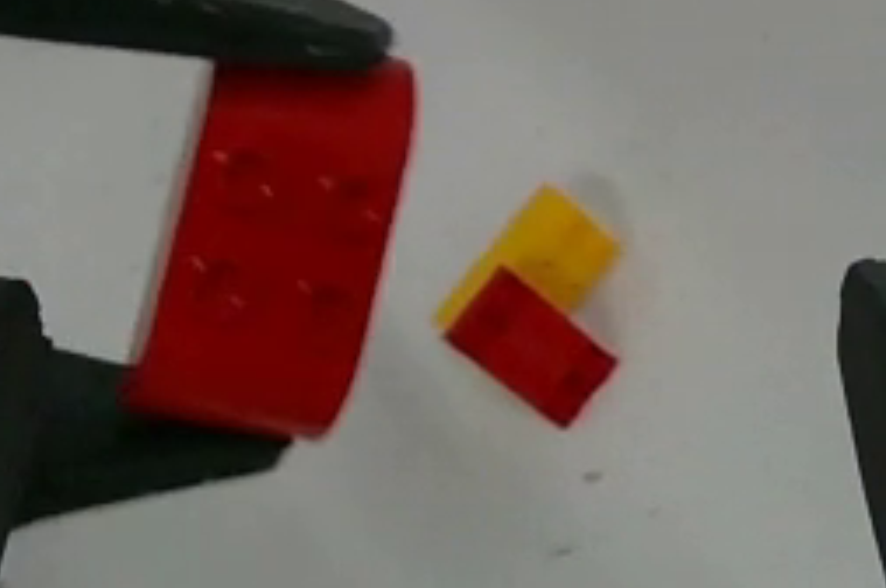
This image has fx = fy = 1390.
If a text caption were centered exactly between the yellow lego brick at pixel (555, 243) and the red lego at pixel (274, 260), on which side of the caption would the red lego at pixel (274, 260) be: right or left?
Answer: left
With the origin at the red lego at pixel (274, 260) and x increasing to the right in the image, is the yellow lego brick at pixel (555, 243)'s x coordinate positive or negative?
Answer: positive
